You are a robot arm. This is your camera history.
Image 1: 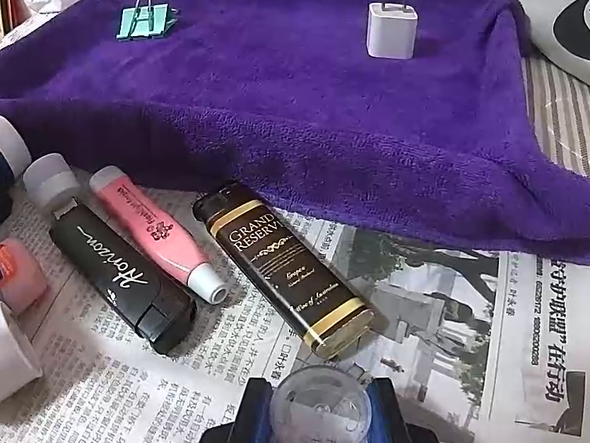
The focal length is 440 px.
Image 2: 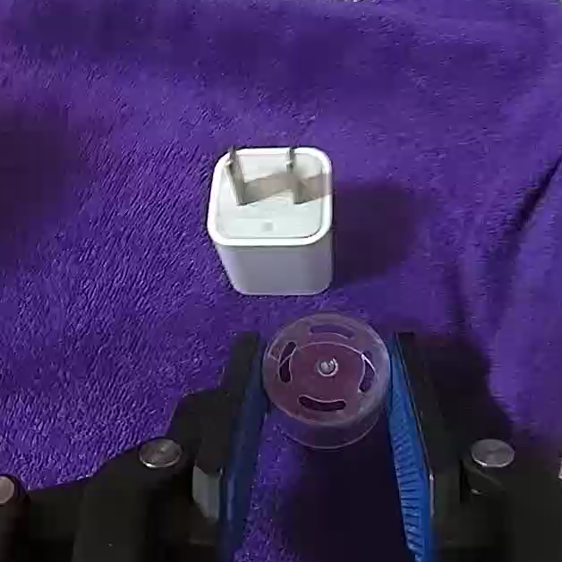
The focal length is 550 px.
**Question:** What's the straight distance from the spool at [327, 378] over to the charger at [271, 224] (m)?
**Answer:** roughly 0.035 meters

